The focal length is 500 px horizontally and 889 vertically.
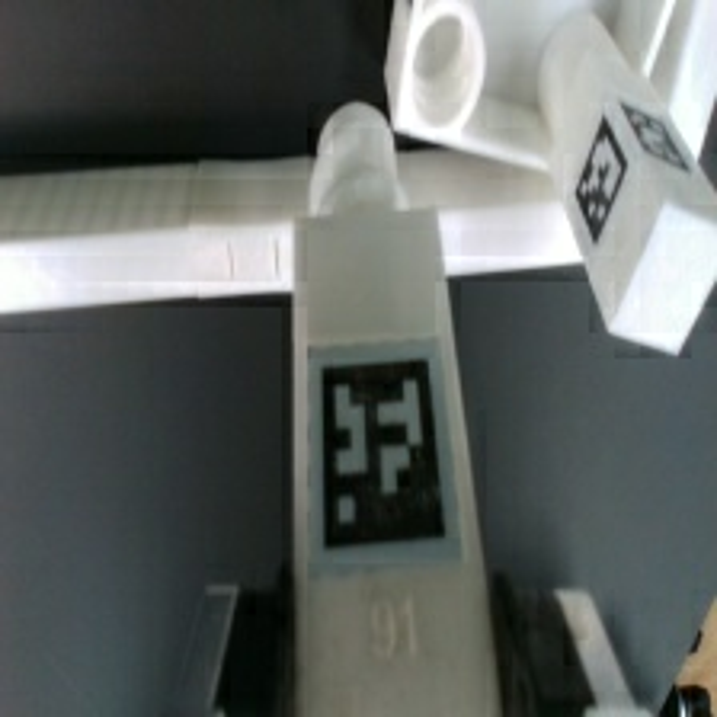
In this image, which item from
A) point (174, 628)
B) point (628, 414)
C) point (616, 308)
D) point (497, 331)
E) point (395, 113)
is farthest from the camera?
point (174, 628)

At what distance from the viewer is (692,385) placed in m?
0.32

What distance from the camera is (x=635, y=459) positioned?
346 mm

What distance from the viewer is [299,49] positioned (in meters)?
0.22

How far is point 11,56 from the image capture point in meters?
0.21

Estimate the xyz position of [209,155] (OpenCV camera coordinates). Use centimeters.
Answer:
(-7.1, -5.1, 23.3)

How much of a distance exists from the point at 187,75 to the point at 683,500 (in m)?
0.37

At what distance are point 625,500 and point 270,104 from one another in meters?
0.29

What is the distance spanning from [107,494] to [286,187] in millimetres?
176

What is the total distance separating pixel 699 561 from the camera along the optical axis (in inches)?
15.82

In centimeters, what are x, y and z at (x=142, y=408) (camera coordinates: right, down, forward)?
(-12.6, 1.8, 28.9)

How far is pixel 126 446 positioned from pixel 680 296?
28.1cm

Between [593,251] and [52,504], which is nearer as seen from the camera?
[593,251]

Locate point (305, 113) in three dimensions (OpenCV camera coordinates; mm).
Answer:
(-26, -61, 229)

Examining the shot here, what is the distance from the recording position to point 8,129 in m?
0.22

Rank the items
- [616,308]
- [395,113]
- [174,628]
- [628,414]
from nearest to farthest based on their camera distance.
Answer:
1. [616,308]
2. [395,113]
3. [628,414]
4. [174,628]

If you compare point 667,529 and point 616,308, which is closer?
point 616,308

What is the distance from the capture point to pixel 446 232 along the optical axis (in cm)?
22.5

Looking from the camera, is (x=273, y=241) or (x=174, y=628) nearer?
(x=273, y=241)

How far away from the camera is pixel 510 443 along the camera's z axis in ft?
1.08

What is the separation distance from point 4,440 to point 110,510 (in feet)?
0.20

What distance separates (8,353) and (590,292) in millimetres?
316

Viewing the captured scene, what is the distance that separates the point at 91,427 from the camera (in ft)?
0.95
